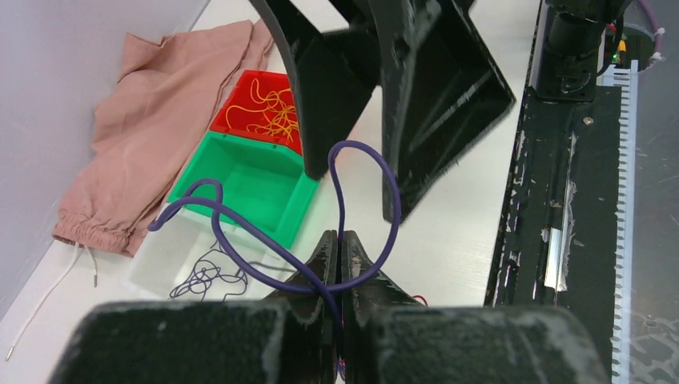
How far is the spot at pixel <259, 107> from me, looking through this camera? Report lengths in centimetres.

54.8 centimetres.

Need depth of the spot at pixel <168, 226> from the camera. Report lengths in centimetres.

The depth is 46.8 centimetres.

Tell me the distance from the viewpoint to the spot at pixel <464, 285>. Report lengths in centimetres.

40.4 centimetres from the camera.

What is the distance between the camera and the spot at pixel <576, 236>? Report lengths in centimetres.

39.1 centimetres or so.

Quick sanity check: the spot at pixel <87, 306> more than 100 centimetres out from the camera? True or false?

False.

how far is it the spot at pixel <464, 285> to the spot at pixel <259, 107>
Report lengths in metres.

0.396 metres

